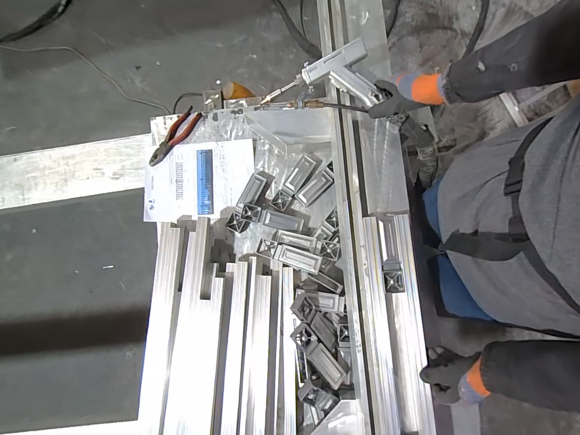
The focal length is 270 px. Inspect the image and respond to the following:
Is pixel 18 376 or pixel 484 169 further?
pixel 18 376

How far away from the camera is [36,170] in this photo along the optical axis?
0.722 m

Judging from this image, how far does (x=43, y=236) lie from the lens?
1285 millimetres

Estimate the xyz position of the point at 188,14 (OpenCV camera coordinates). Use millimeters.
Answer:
(-522, -1043, 1403)

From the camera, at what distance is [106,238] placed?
127.0 centimetres

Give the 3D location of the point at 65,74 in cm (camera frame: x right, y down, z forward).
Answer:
(-116.8, -74.3, 141.8)

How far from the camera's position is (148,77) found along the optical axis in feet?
4.640

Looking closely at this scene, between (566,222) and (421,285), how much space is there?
453 millimetres

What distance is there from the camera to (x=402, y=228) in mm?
563

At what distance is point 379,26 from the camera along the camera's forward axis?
2.072 ft

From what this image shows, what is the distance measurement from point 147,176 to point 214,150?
188 mm

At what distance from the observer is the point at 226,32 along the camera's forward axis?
1.421 metres

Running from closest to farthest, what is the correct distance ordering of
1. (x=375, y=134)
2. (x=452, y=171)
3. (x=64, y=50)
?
(x=452, y=171) → (x=375, y=134) → (x=64, y=50)

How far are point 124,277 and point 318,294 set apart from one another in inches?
41.07

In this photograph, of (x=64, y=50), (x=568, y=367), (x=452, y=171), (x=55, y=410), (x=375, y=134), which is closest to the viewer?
(x=568, y=367)

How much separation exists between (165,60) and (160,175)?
1034 mm

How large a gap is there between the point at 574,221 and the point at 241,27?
5.324 feet

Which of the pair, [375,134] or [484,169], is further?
[375,134]

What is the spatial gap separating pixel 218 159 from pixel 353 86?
1.233ft

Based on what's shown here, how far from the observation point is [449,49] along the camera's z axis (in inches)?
54.02

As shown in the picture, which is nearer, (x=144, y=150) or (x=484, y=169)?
(x=484, y=169)

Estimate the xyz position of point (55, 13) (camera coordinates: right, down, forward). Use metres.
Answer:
(-1.267, -1.103, 1.472)

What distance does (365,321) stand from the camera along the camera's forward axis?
552mm
